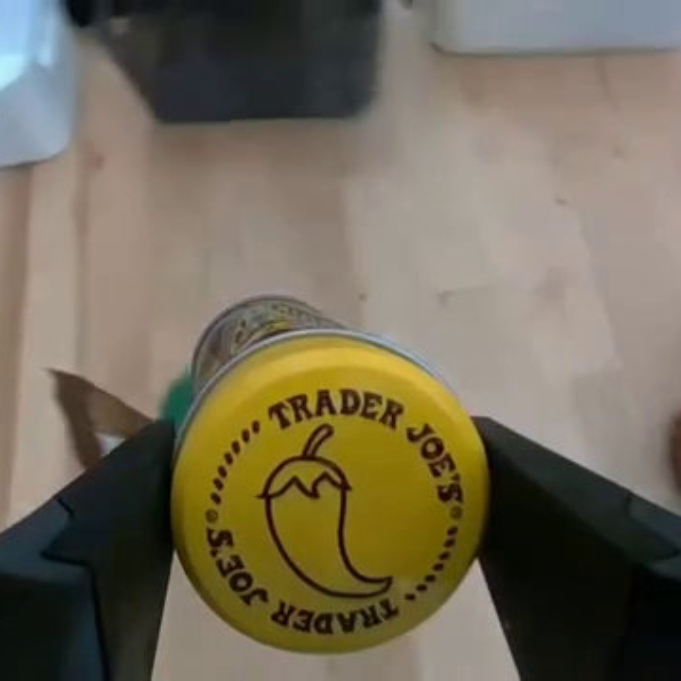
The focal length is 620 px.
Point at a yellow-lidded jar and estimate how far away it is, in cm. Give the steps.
Pixel: (330, 475)
Edges: (179, 453), (486, 510)
Apparent size = sqrt((486 - 179)^2 + (510 - 453)^2) = 312 px
Physical size: about 4.7 cm
Depth = focal length * physical size / apparent size = 620 * 4.7 / 312 = 9.3 cm
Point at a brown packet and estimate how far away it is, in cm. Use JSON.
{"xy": [103, 419], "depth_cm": 28.6}
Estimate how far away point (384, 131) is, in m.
0.434
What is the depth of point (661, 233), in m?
0.367
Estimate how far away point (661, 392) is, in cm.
33.4
